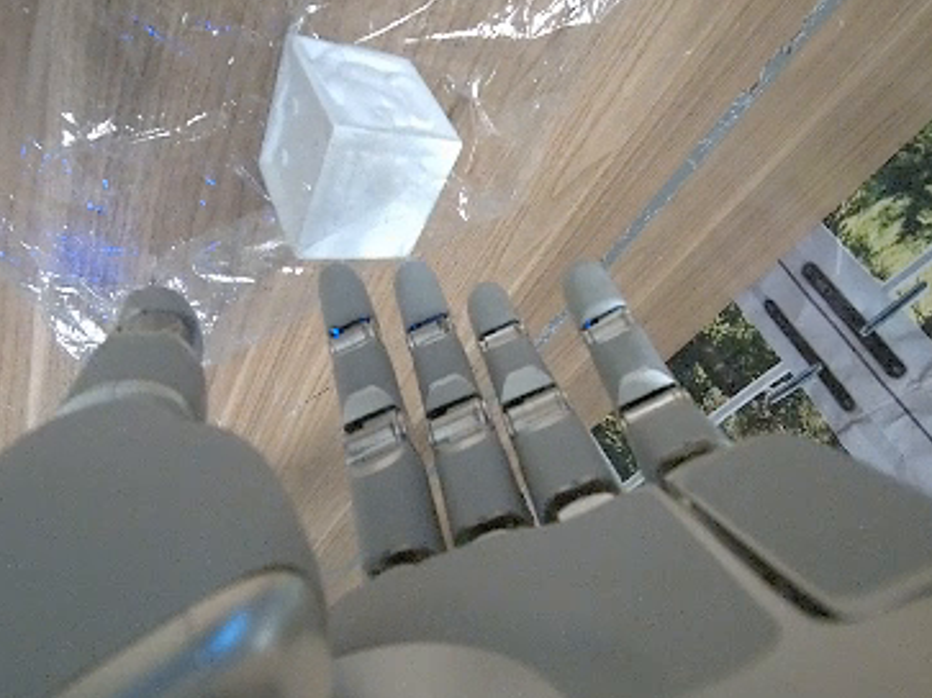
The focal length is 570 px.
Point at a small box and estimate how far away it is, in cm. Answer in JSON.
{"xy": [363, 144], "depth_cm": 19.5}
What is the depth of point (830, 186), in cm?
49.4
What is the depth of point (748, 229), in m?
0.49
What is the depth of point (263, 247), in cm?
27.8
